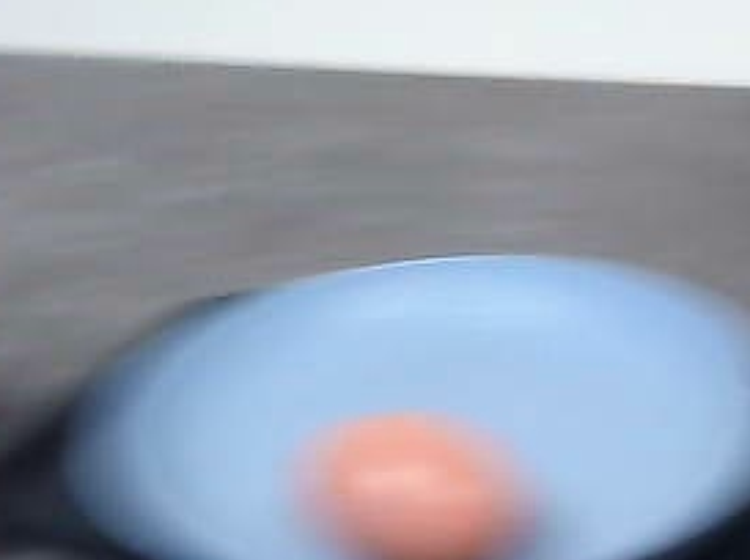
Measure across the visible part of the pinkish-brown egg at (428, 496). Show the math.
Actual size ~ 5.7 cm
Endpoints: (309, 496), (523, 496)
Size in the image = 523 - 309 = 214 px
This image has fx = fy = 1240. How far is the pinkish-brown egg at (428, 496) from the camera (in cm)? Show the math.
Distance = focal length * actual size / size in the image = 1240 * 5.7 / 214 = 33.0 cm
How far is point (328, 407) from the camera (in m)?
0.41
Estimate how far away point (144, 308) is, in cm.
50.6
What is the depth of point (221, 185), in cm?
62.5
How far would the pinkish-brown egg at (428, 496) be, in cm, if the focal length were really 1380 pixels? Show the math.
Distance = focal length * actual size / size in the image = 1380 * 5.7 / 214 = 36.8 cm
